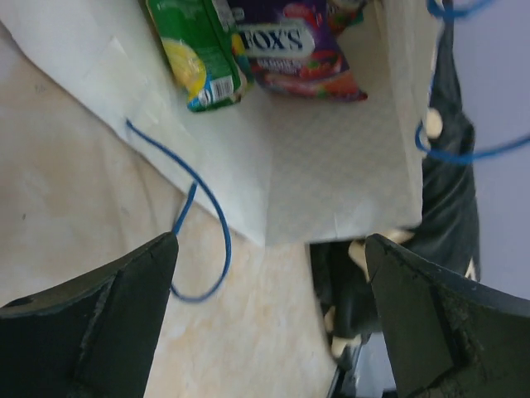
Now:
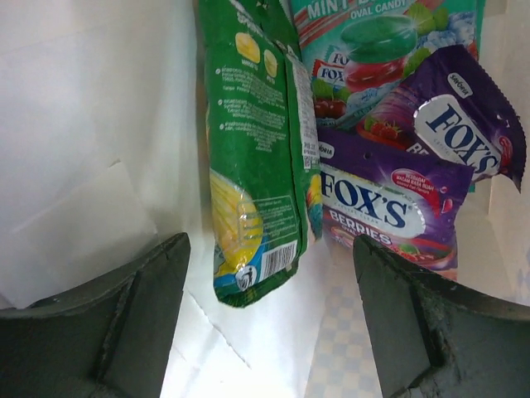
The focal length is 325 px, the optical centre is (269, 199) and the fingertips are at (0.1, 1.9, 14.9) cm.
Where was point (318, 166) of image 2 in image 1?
[235, 27]
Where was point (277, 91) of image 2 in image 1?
out of view
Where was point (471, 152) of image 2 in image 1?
out of view
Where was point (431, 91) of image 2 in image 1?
out of view
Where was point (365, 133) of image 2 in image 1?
out of view
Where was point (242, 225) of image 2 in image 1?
[191, 66]
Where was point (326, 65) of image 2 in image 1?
out of view
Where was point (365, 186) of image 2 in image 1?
[271, 28]
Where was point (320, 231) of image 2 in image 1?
[251, 77]
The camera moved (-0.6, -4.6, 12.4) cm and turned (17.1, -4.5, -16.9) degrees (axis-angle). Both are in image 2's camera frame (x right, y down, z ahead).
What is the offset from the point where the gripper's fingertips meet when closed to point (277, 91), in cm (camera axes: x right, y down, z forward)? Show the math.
Same point in image 1: out of view, so can't triangulate
Depth ≈ 16.8 cm
Right of the camera = (x - centre x) × depth / focal length = (277 - 269) × 16.8 / 325 = 0.4 cm
Down from the camera = (y - centre y) × depth / focal length = (91 - 199) × 16.8 / 325 = -5.6 cm
Offset = (right, down, depth) - fingertips = (0.4, -5.6, 16.8) - (0.1, 1.9, 14.9) = (0.3, -7.5, 1.9) cm
Between the fingers? no
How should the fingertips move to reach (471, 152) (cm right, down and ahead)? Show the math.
Same point in image 1: out of view, so can't triangulate
Depth ≈ 24.8 cm
Right of the camera ≈ 15.7 cm
Down from the camera ≈ -3.7 cm
Offset = (right, down, depth) - fingertips = (15.7, -3.7, 24.8) - (0.1, 1.9, 14.9) = (15.6, -5.6, 9.9) cm
Between the fingers? no
